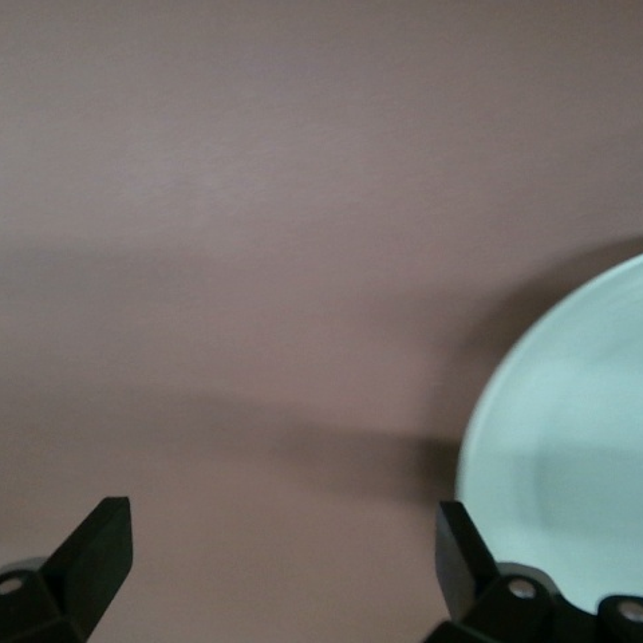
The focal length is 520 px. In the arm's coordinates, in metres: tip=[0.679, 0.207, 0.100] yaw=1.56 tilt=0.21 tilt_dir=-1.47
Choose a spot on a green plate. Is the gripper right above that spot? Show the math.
Green plate: at (612, 414)
Spot straight below the gripper: (340, 413)
Offset right in the picture ≈ 0.125 m
Offset up in the picture ≈ 0.008 m
Picture right, in the arm's axes = (cos(yaw), sin(yaw)) = (cos(1.56), sin(1.56)) = (0.011, 1.000)
Picture up, in the arm's axes = (-sin(yaw), cos(yaw)) = (-1.000, 0.011)
Move = offset right × picture right + offset up × picture up = 0.125 × (0.011, 1.000) + 0.008 × (-1.000, 0.011) = (-0.007, 0.125) m
New position = tip + move = (0.679, 0.207) + (-0.007, 0.125) = (0.672, 0.332) m
Length of the move = √((-0.007)² + 0.125²) = 0.125 m
Lined up (within 0.02 m)? 0.125 ≥ 0.02, so no
